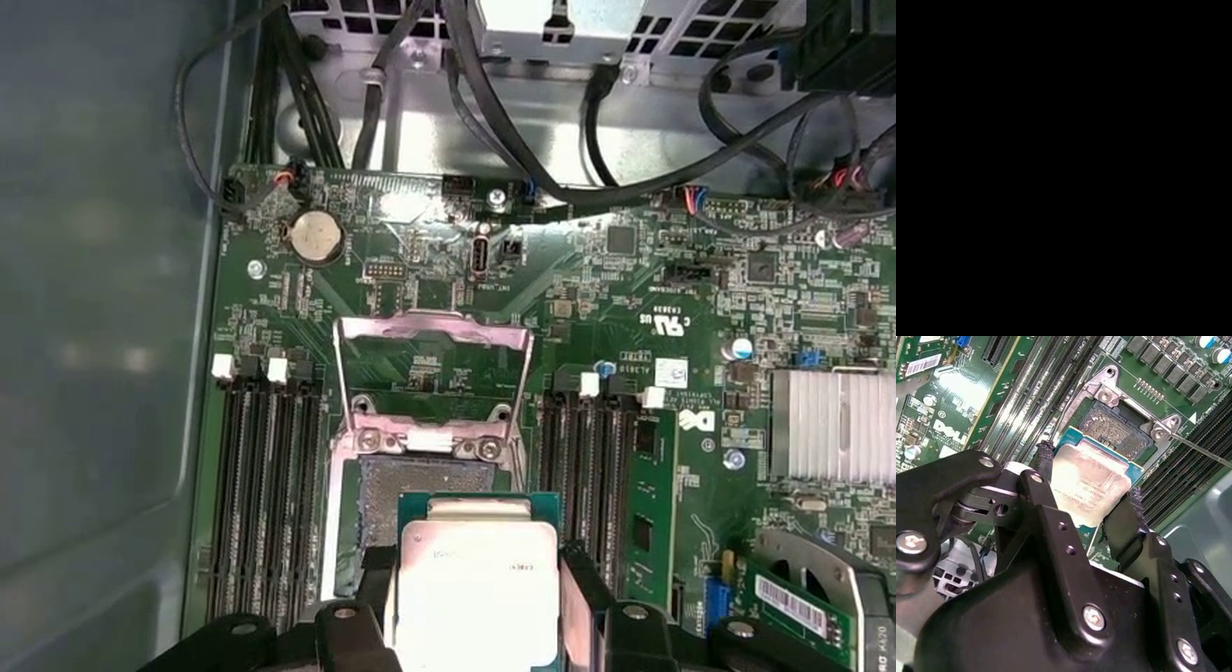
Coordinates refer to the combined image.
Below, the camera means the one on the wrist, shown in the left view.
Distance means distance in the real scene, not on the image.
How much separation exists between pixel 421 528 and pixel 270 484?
9.0cm

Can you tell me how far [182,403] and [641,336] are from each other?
18.0 cm

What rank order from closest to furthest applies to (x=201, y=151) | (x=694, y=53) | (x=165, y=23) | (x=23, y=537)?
(x=23, y=537), (x=165, y=23), (x=201, y=151), (x=694, y=53)

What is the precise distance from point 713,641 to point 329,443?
149 mm

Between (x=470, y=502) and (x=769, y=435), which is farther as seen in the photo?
(x=769, y=435)

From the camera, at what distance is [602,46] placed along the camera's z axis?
0.151 metres

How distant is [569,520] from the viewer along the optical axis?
0.213 metres

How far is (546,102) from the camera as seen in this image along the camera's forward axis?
24.5cm

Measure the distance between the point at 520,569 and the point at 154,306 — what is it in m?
0.140

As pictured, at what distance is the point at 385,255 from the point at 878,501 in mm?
219

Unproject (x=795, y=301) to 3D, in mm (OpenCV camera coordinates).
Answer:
(143, -16, 224)

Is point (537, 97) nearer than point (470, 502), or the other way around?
point (470, 502)

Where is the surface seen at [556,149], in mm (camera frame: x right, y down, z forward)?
(49, -84, 243)

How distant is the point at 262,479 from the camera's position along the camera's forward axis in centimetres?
21.5

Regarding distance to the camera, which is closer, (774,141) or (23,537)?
(23,537)

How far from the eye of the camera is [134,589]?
0.184 meters

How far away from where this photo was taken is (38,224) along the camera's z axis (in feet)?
0.396

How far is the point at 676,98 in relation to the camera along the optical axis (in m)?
0.245

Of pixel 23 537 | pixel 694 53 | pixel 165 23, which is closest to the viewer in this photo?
pixel 23 537

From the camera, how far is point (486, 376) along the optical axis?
0.724 ft

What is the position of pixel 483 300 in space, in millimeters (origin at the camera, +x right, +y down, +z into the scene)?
(15, -17, 224)

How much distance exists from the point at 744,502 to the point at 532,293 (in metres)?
0.117

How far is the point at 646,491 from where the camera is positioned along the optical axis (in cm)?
20.0
